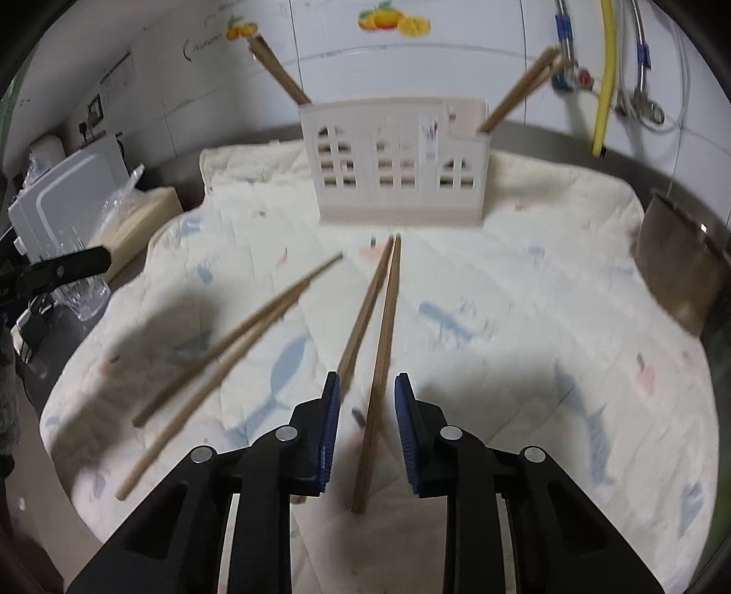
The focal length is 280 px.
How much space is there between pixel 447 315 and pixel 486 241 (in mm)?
119

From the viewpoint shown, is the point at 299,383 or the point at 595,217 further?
the point at 595,217

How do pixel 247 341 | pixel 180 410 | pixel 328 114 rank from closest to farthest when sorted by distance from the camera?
pixel 180 410 → pixel 247 341 → pixel 328 114

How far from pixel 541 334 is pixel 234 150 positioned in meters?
0.49

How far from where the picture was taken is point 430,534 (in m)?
0.10

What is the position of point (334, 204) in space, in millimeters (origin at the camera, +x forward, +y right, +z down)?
(301, -34, -120)

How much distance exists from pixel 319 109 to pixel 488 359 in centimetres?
26.5

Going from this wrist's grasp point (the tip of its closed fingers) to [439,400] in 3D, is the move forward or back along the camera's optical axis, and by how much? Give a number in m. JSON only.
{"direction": "forward", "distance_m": 0.026}

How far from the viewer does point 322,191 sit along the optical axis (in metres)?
0.29

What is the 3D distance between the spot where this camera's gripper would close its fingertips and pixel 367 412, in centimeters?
3.4

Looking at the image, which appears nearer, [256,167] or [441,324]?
[441,324]

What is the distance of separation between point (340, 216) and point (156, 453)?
0.964 ft

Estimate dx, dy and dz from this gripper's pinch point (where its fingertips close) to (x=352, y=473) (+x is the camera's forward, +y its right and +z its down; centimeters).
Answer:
(0.1, -0.8, 4.8)

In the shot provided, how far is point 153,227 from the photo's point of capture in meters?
0.41

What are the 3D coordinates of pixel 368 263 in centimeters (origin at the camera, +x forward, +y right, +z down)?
(25.6, 0.3, -4.4)

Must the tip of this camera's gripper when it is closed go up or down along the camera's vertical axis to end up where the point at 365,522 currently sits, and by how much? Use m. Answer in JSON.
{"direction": "down", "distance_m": 0.068}

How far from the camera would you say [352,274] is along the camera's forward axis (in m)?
0.25

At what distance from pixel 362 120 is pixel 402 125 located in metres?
0.04

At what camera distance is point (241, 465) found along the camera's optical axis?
0.204 feet

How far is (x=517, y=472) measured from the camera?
6.3cm

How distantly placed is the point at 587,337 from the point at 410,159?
227mm

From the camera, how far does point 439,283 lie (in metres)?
0.23

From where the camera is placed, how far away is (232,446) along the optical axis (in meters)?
0.14

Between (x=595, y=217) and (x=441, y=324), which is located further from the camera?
(x=595, y=217)

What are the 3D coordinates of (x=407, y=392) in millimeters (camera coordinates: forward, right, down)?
(106, 17, 32)

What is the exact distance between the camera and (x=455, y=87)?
286 mm

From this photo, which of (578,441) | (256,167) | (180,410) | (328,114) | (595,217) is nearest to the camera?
(578,441)
